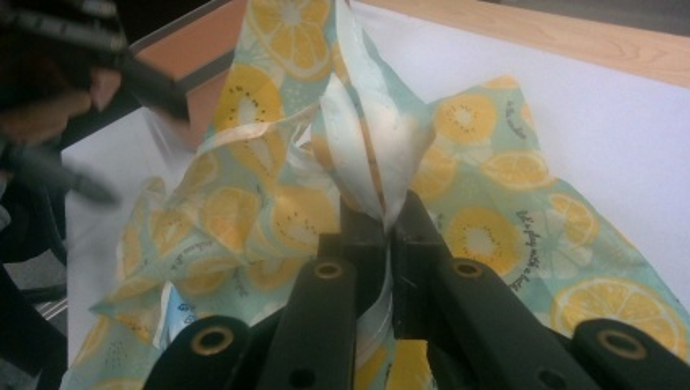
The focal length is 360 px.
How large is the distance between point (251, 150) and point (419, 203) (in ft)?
0.330

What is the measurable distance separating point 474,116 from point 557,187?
7.5cm

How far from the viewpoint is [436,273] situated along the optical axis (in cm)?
7.2

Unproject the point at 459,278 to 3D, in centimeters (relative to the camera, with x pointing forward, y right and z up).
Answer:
(6.9, 2.3, -1.6)

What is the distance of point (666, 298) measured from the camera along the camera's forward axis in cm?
17.4

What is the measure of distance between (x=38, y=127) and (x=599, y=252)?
324 millimetres

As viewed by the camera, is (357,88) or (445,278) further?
(357,88)

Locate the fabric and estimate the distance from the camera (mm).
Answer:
[371,163], 89 mm

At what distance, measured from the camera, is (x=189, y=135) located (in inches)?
15.31

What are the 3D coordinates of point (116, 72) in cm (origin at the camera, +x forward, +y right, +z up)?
(19.3, -12.5, 6.7)

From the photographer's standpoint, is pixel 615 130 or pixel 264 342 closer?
pixel 264 342

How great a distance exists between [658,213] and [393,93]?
21.3cm

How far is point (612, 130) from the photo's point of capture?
0.847 feet

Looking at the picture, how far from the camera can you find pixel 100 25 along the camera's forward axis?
19.2cm

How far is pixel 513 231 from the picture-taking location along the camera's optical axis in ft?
0.676

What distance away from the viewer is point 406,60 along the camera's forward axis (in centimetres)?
40.5

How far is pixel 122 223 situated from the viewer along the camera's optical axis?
358 mm

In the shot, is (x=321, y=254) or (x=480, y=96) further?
(x=480, y=96)
